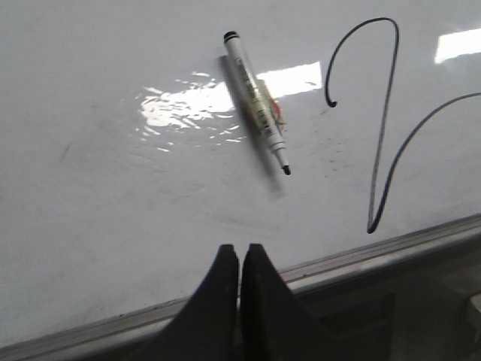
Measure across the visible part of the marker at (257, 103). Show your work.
Real size ≈ 2.1 cm
Opposite edges: (248, 109), (270, 97)
Apparent size = √((270 − 248)² + (109 − 97)²) = 25 px
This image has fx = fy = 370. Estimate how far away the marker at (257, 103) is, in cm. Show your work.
Distance = focal length × real size / apparent size = 370 × 2.1 / 25 = 31.1 cm
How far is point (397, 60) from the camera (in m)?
0.36
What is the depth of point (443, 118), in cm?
34.4
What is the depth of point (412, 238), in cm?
29.6
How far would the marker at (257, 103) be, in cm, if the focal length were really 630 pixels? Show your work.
Distance = focal length × real size / apparent size = 630 × 2.1 / 25 = 52.9 cm
